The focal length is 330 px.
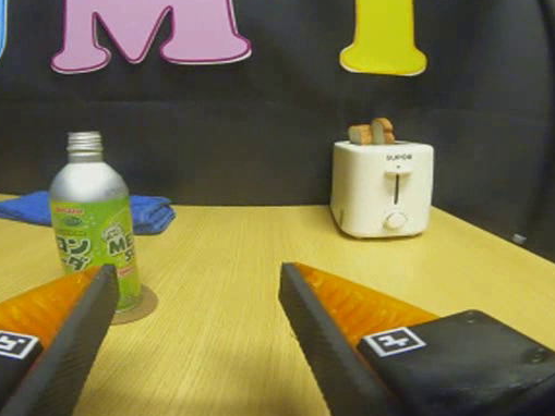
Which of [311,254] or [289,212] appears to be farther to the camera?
[289,212]

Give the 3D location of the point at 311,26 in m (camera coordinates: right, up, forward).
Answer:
(0.079, 0.348, 0.492)

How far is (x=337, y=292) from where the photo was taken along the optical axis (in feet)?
0.425

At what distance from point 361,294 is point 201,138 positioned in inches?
19.85

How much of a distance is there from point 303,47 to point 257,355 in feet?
1.719

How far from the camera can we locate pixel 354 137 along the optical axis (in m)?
0.535

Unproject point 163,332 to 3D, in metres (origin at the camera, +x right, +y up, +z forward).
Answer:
(-0.085, -0.120, 0.241)

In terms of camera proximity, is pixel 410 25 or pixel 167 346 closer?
pixel 167 346

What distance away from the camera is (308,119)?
572mm

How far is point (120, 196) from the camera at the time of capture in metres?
0.225

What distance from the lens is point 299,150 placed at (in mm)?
600

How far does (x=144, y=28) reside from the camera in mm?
448

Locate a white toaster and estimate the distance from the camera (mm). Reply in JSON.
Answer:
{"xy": [383, 187], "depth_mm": 445}

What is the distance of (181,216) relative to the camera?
0.566 metres

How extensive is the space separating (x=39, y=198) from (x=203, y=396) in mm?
542

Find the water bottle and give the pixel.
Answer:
(92,219)

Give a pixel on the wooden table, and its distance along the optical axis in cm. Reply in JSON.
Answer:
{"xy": [261, 354], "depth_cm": 22.7}

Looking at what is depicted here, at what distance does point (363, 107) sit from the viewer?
572mm

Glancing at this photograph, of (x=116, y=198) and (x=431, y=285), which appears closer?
(x=116, y=198)

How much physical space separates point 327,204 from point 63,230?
526mm
